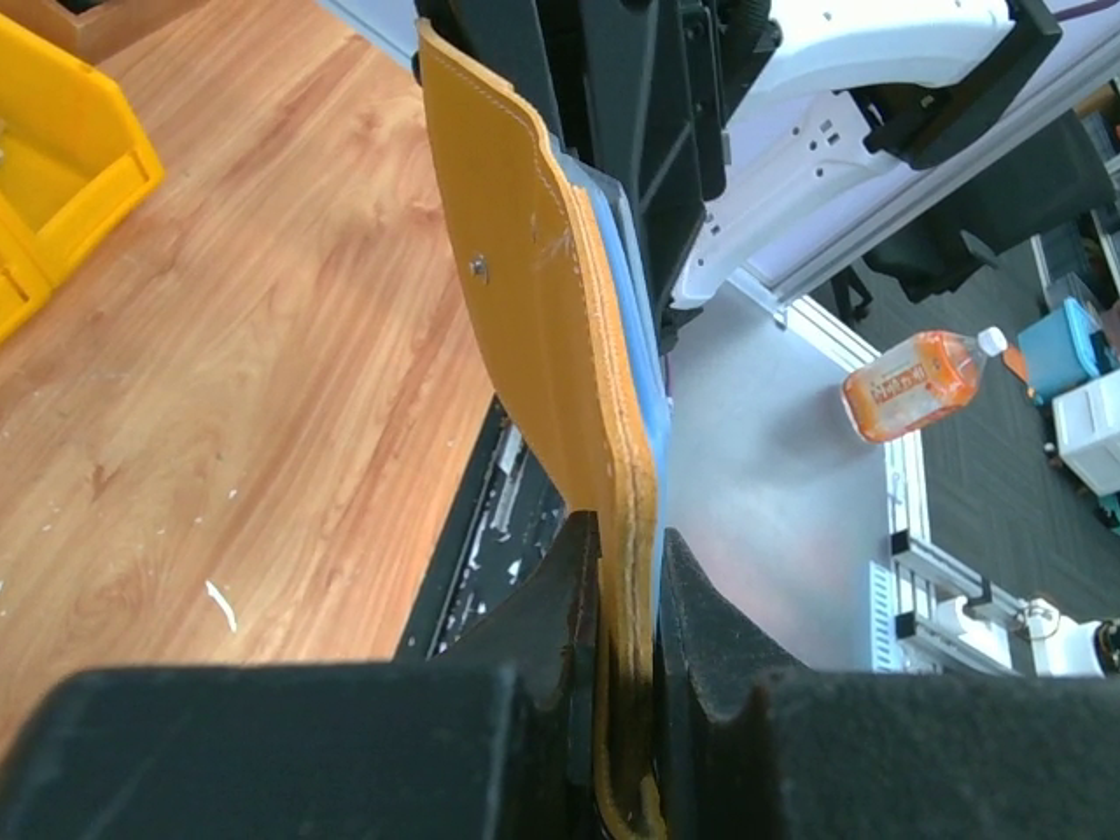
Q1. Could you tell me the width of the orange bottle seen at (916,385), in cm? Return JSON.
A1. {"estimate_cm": 10.1}

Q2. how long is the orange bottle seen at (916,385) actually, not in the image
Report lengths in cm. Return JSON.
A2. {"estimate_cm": 20.3}

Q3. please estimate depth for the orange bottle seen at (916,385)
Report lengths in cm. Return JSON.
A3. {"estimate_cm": 90.6}

